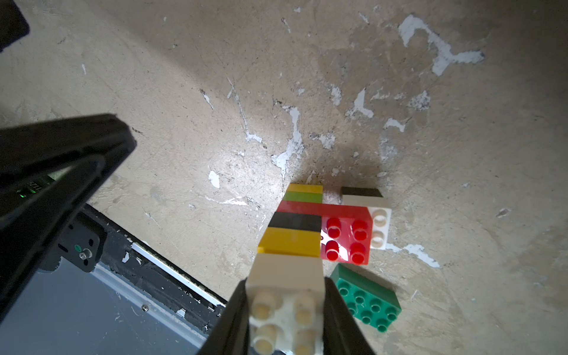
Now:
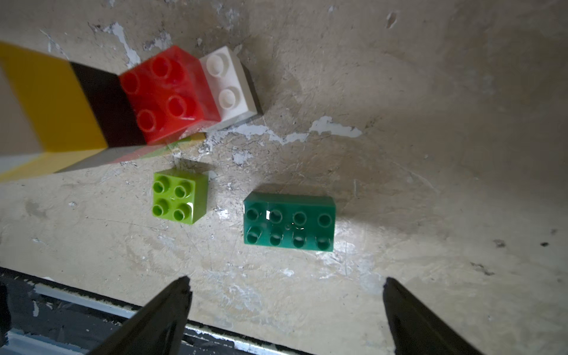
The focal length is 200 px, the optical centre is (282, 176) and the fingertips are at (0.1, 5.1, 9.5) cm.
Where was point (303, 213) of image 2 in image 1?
[378, 306]
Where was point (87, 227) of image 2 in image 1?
[196, 225]
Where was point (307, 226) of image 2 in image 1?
[376, 312]
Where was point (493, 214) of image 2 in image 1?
[494, 349]
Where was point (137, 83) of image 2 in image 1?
[339, 234]
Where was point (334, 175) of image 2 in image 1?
[404, 281]
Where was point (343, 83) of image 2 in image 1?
[445, 233]
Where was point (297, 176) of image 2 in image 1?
[377, 270]
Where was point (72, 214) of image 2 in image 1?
[188, 212]
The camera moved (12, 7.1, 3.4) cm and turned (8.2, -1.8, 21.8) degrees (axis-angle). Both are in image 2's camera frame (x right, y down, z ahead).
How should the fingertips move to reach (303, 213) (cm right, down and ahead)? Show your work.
Same point in image 1: (378, 306)
Lens distortion: small
Corrected for the turn = (378, 306) rotated by (-8.2, 1.8, -21.8) degrees = (448, 300)
Shift in x = 448 − 303 = 145 px
Pixels from centre = 448 − 282 = 166 px
Depth = (focal length × move right − pixels from centre × move ahead) ÷ shift = (200 × 12 − 166 × 3.4) ÷ 145 = (2400 − 564.4) ÷ 145 = 1835.6 ÷ 145 = 12.7 cm
Right of the camera ≈ 1.3 cm
Down from the camera ≈ 2.2 cm
From the fingertips = (right, down, depth) − fingertips = (1.3, 2.2, 12.7) − (0.1, 5.1, 9.5) = (1.2, -2.9, 3.2) cm
Would closing now pinch that exact spot? no
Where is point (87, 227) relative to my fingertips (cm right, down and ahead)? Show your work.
Same point in image 1: (196, 225)
Lens distortion: small
Corrected for the turn = (196, 225) rotated by (-8.2, 1.8, -21.8) degrees = (229, 285)
Shift in x = 229 − 87 = 142 px
Pixels from centre = 229 − 282 = -53 px
Depth = (focal length × move right − pixels from centre × move ahead) ÷ shift = (200 × 12 − (-53) × 3.4) ÷ 142 = (2400 − (-180.2)) ÷ 142 = 2580.2 ÷ 142 = 18.2 cm
Right of the camera ≈ -17.9 cm
Down from the camera ≈ 4.3 cm
From the fingertips = (right, down, depth) − fingertips = (-17.9, 4.3, 18.2) − (0.1, 5.1, 9.5) = (-18.0, -0.8, 8.7) cm
Would closing now pinch that exact spot? no
